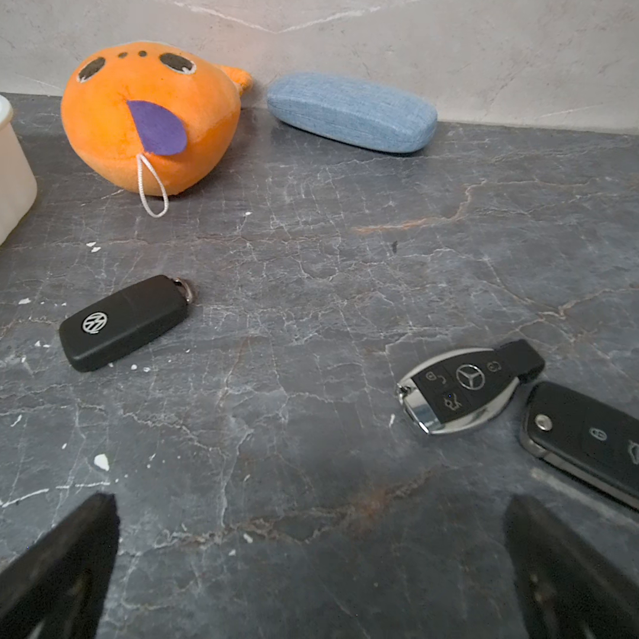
From the camera's view, to catch the orange plush toy seen at <144, 118> before it topples sideways into the chrome-edged star-badge key seen at <465, 389>, put the support on its left or right side?
Answer:
right
Reading the camera's view from left to right, is the gripper reached after the orange plush toy seen at <144, 118>?
Answer:
yes
If you counted objects on each side of the photo's vertical midline, which side's count, right or left, would include the dark flip key seen at <613, 451>?
Answer:
right
If this photo were mirrored horizontally, on which side of the gripper would the dark flip key seen at <613, 451> appear, left or right?
Answer:
left
Scanning this photo from bottom to top, which do you reach first, the orange plush toy seen at <144, 118> or the chrome-edged star-badge key seen at <465, 389>?
Answer:
the chrome-edged star-badge key
